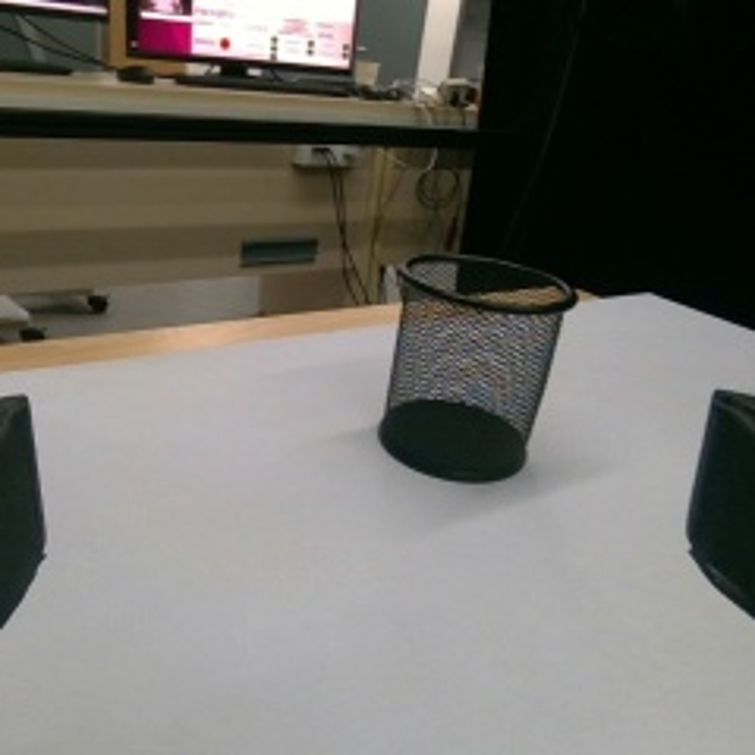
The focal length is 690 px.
**Question:** Estimate the cup at column 486, row 306's real width, not how big it looks in the image. Use centimeters. Reply in plain English.
**Answer:** I'd say 7.7 centimeters.

**Question:** I'm curious how long the cup at column 486, row 306 is. Use centimeters. Reply in plain English.
**Answer:** My estimate is 12.2 centimeters.

**Question:** How far does the camera sit from the cup at column 486, row 306 in centimeters? Reply in plain English.
**Answer:** 31.4 centimeters from the camera.

